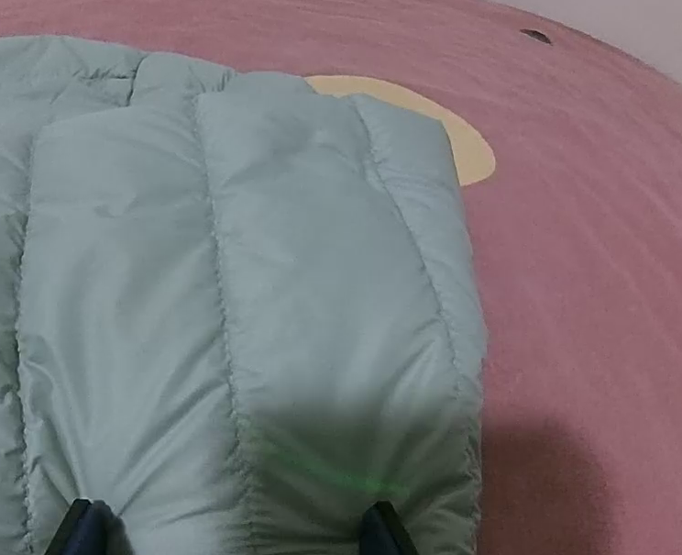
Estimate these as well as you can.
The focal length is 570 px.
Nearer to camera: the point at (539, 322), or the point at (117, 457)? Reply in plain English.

The point at (117, 457), it seems.

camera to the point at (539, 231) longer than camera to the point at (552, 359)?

Yes

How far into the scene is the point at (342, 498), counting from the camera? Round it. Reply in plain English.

Around 0.11 metres.

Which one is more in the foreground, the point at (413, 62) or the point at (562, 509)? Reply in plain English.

The point at (562, 509) is closer.

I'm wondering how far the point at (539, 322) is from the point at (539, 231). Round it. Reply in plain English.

Around 0.06 metres.

